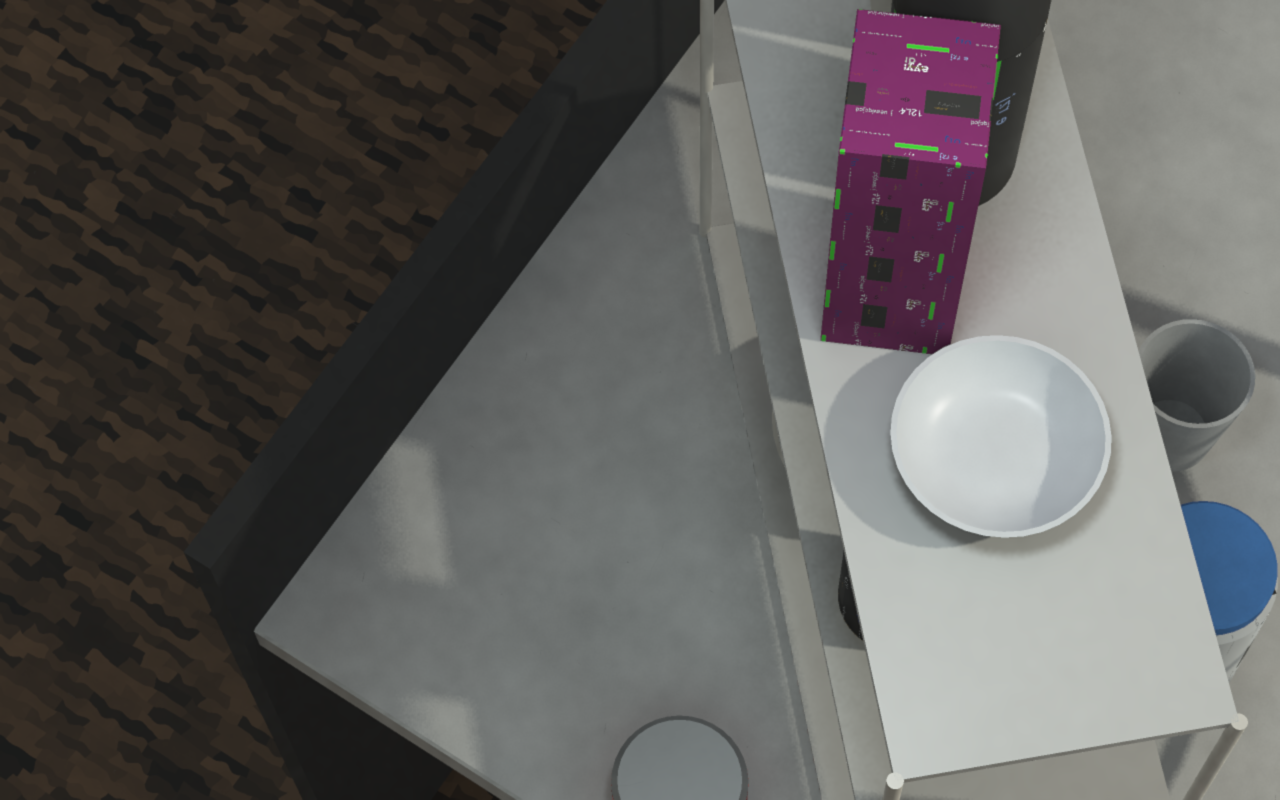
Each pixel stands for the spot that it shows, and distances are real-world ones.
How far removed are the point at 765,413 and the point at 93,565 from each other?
3.044 feet

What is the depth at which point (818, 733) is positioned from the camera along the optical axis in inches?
67.60

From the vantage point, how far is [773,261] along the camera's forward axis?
5.389ft

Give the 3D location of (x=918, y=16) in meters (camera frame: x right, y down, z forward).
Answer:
(0.129, -0.177, 1.255)

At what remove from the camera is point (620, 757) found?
1.69 m

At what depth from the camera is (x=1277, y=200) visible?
187.3cm

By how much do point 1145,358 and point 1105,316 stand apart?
1.094 ft

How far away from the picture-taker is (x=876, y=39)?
1.25 meters

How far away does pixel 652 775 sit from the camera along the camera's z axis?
66.08 inches

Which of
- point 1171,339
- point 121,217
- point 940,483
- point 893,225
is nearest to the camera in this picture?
point 893,225

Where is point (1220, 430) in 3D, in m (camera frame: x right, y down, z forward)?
(0.367, 0.019, 1.717)

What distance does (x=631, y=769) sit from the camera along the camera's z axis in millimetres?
1680

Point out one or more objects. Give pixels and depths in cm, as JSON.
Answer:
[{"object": "cup", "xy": [1195, 385], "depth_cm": 178.6}]

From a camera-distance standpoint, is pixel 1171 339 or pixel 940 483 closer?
pixel 940 483

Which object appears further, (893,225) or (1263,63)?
(1263,63)

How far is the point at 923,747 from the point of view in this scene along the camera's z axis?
1.32 meters

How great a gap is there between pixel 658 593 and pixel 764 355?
0.724ft

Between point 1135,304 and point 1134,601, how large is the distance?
0.53 m
